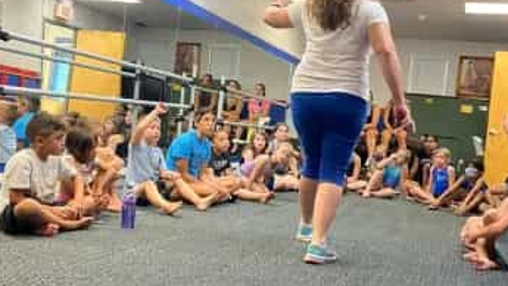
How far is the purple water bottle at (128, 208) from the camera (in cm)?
269.2
